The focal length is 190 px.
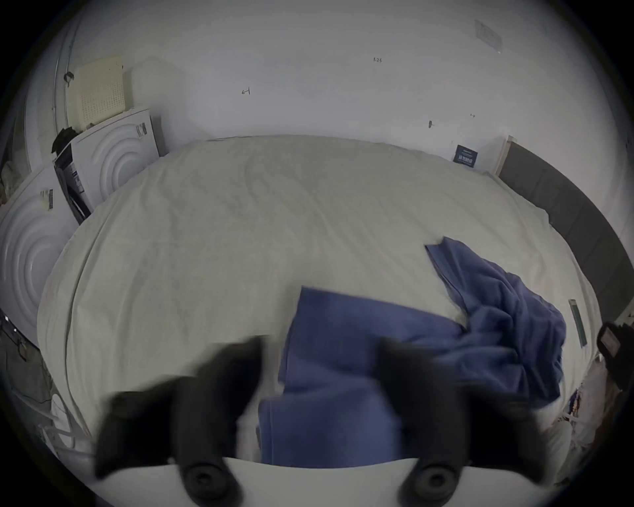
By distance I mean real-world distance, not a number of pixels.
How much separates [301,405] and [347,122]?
1054 mm

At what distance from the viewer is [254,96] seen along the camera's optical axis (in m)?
0.701

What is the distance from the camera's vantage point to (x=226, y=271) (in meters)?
0.227

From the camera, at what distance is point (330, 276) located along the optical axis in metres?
0.230

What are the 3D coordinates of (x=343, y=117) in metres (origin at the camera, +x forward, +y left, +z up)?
(0.779, -0.131, 0.687)

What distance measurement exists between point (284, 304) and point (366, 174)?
401 mm

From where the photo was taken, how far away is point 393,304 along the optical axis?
0.667 feet

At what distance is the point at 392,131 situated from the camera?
80.2cm

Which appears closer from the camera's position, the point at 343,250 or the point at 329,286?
the point at 329,286

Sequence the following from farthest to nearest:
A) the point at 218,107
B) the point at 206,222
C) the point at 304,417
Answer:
the point at 218,107 → the point at 206,222 → the point at 304,417

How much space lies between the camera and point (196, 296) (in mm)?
199

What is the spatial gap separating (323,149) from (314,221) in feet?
1.509

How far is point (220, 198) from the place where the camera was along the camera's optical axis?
0.343 meters

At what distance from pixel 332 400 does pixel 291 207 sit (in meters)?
0.290

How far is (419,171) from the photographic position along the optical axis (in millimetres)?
542

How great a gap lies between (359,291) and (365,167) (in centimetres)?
41.6

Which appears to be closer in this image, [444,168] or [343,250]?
[343,250]

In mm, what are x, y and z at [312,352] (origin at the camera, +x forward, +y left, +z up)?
(166, 5, -95)

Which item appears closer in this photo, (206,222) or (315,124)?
(206,222)

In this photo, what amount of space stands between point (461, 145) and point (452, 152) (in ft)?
0.276

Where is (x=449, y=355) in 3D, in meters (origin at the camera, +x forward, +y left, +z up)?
(0.150, -0.142, -0.109)

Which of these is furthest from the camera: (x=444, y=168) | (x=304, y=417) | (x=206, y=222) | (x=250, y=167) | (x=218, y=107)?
(x=218, y=107)

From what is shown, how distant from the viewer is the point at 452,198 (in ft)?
1.378
